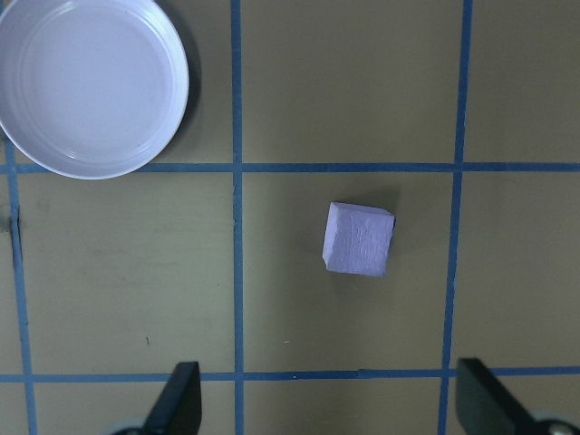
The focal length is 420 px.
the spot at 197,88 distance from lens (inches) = 17.4
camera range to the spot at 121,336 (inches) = 18.7
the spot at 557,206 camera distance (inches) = 18.5
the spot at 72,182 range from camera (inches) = 17.7
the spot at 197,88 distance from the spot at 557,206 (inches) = 16.5
